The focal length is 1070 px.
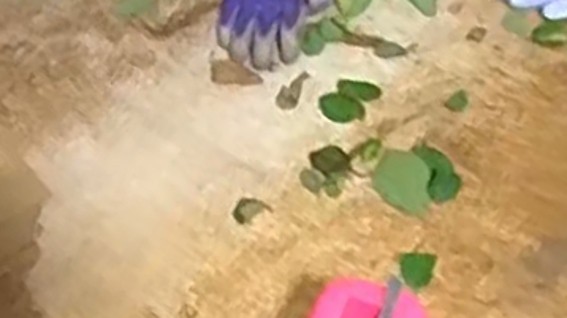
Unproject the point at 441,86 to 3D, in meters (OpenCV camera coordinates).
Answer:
(0.138, -0.064, 0.933)

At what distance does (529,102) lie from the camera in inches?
36.04

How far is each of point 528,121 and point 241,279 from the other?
0.283 meters

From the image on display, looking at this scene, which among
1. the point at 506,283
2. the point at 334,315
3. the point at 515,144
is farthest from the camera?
the point at 515,144

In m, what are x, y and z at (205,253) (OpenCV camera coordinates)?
(-0.060, 0.073, 0.823)

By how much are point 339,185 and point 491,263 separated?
13.8 centimetres

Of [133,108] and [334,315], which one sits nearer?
[334,315]

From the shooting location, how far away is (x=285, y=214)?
841 mm

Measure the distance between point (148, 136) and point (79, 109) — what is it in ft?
0.246

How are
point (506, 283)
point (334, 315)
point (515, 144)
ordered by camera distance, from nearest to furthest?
point (334, 315)
point (506, 283)
point (515, 144)

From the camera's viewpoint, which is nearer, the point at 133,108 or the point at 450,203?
the point at 450,203

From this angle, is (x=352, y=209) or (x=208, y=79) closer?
(x=352, y=209)

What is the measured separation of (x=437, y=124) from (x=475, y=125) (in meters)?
0.032

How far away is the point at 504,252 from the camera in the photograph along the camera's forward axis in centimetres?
79.6

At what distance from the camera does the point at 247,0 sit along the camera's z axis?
3.332 feet

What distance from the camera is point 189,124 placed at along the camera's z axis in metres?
0.918

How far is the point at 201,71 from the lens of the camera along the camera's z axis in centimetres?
96.7

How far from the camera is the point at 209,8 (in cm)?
103.3

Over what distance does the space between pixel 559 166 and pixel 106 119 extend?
38.7cm

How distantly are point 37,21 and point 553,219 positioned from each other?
0.534 m

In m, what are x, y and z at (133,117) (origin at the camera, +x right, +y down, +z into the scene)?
(-0.131, -0.036, 0.937)

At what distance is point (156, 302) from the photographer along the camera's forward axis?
78.9cm

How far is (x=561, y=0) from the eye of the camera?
0.981 meters
